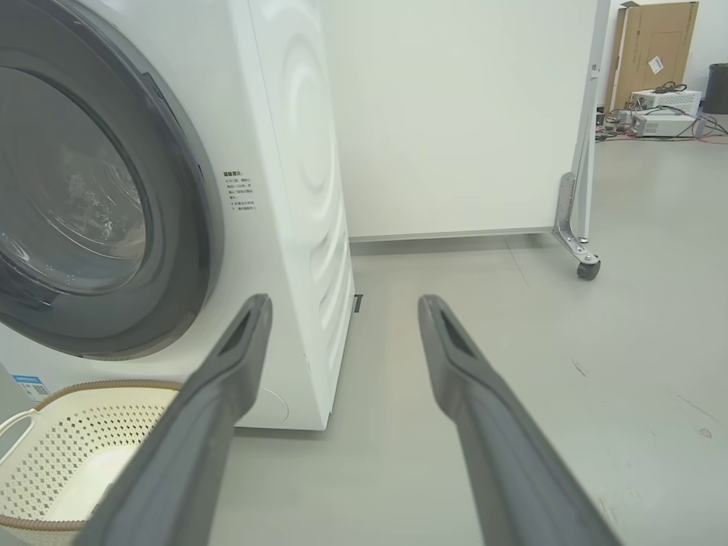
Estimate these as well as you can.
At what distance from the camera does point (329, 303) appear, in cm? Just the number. 69.9
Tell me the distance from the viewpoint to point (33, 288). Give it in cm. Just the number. 50.1
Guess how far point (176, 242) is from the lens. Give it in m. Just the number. 0.428
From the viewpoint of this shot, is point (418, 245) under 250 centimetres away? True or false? true
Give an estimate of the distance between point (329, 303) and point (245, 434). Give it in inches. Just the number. 11.4
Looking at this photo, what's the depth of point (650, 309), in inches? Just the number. 35.4
